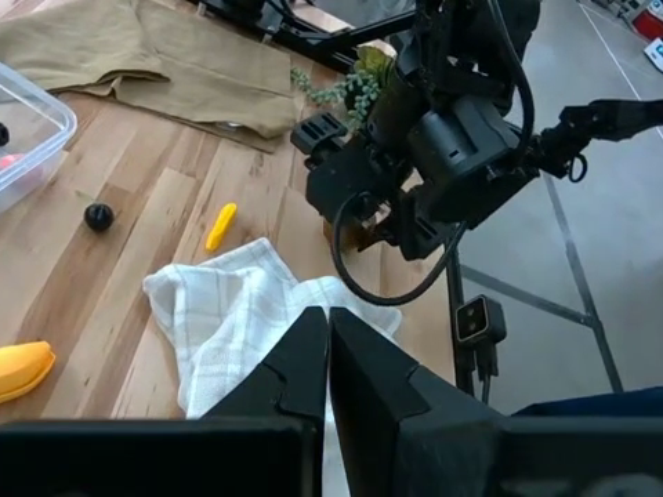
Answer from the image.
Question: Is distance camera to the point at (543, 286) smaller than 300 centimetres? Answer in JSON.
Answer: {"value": true}

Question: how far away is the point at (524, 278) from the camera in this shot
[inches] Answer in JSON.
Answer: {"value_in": 85.1}

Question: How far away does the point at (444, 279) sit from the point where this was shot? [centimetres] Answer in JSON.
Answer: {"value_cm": 56.5}

